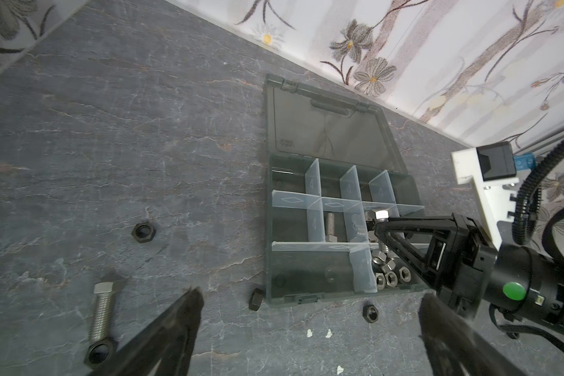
> How far is the loose screw seen at 103,311 from the fingertips, broken down into sideways, up-down and forward-back?
Left: 8.2 inches, down: 4.9 inches and forward: 3.2 inches.
> How far forward along the tool axis does the smoky lid seen at 328,126 sit relative to the gripper's fingertips?
16.0 inches.
> You're trying to reach the smoky lid seen at 328,126. Move left or right?
Right.
